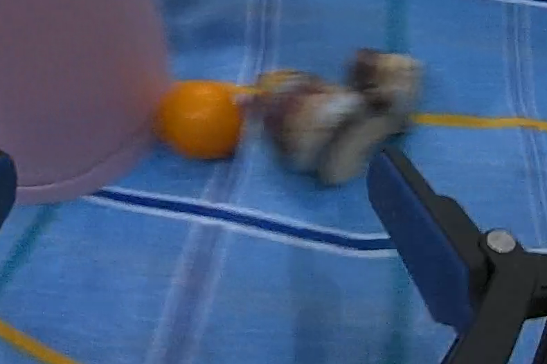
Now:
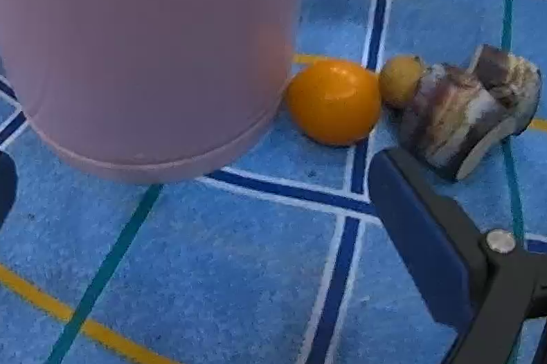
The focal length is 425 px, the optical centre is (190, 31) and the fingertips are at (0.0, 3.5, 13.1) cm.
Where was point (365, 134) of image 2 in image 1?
[230, 147]
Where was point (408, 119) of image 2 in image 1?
[269, 129]
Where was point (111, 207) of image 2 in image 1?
[12, 223]
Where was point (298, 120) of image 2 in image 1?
[168, 139]
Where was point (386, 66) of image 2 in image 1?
[260, 81]
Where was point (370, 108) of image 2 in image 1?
[229, 123]
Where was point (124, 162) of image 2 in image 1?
[23, 185]
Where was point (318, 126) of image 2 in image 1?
[184, 143]
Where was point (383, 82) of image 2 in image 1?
[259, 96]
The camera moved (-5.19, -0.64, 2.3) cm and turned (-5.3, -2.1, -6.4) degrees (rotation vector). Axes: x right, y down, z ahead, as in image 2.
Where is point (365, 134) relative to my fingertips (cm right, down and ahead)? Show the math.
In image 1: (230, 147)
Lens distortion: too large to triangulate
Estimated depth ≈ 16.0 cm
Right of the camera ≈ 7.1 cm
Down from the camera ≈ 4.2 cm
From the fingertips = (right, down, depth) - fingertips = (7.1, 4.2, 16.0) - (0.0, 3.5, 13.1) = (7.1, 0.7, 2.9) cm
Between the fingers? no
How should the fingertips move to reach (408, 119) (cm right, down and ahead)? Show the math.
In image 1: (269, 129)
Lens distortion: too large to triangulate
Estimated depth ≈ 15.3 cm
Right of the camera ≈ 8.8 cm
Down from the camera ≈ 3.5 cm
From the fingertips = (right, down, depth) - fingertips = (8.8, 3.5, 15.3) - (0.0, 3.5, 13.1) = (8.8, 0.0, 2.2) cm
Between the fingers? no
